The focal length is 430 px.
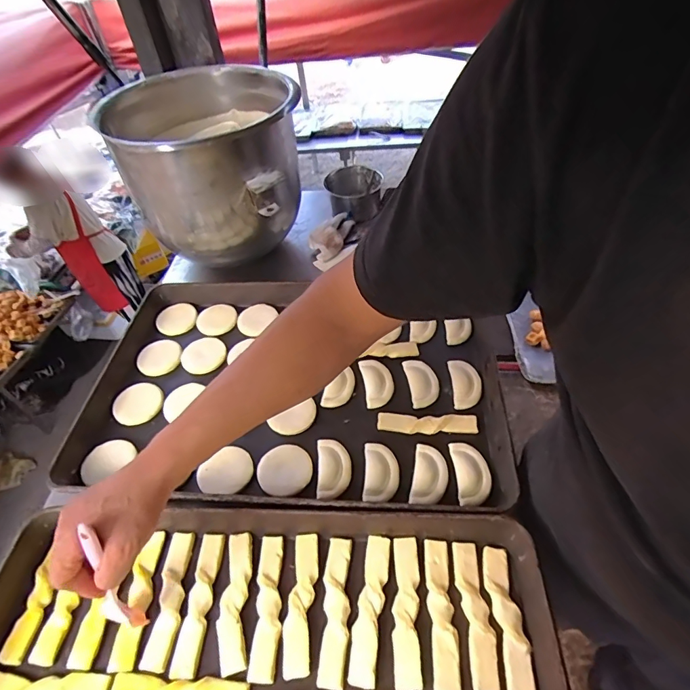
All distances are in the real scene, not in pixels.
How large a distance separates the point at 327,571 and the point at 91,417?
1.306 feet

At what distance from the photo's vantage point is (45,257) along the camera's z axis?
6.516 ft

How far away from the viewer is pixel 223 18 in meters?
1.231

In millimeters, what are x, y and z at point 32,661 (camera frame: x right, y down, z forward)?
(-323, 328, 449)

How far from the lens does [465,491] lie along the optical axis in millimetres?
540

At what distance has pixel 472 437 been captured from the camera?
1.954ft

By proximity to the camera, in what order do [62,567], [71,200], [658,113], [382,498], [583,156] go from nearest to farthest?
1. [658,113]
2. [583,156]
3. [62,567]
4. [382,498]
5. [71,200]

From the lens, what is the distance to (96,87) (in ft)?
4.256

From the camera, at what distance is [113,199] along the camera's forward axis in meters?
2.479

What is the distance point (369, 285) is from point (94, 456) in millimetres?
486

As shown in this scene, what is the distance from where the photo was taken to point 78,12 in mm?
1137

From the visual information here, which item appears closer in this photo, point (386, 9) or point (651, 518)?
point (651, 518)

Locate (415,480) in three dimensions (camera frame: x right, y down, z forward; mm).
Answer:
(89, 172, 556)

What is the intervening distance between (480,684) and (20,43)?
1501mm

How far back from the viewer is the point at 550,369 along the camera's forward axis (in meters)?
1.502

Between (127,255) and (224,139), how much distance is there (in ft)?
5.715

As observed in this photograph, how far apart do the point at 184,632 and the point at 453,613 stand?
0.284 metres

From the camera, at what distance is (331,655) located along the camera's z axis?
0.443 meters

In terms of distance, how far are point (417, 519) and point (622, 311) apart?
348mm

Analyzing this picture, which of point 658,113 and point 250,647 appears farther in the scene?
point 250,647

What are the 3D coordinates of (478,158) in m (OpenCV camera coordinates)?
(0.073, -0.102, 0.237)

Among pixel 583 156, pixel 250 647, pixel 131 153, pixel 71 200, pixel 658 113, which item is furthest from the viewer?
pixel 71 200

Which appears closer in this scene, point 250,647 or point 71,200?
point 250,647
